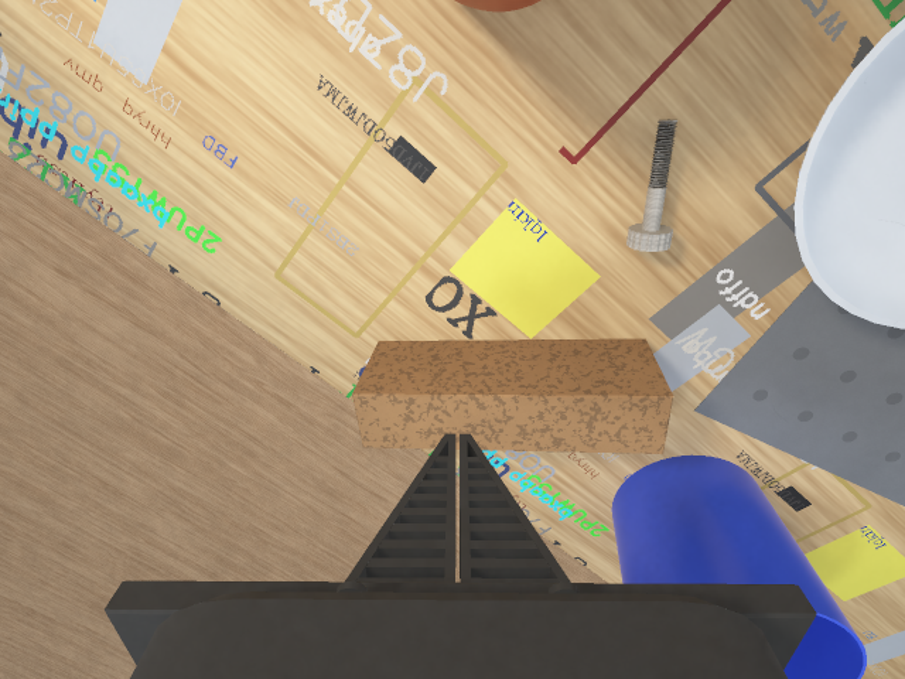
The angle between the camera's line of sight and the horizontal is 60°.
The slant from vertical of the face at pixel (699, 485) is 3°.
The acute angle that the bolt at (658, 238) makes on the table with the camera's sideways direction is 88°.
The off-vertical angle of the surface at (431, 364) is 0°.
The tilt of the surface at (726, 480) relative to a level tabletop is 87°.
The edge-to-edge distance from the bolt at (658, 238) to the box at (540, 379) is 0.05 m.
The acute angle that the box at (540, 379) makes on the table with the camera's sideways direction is 4°.
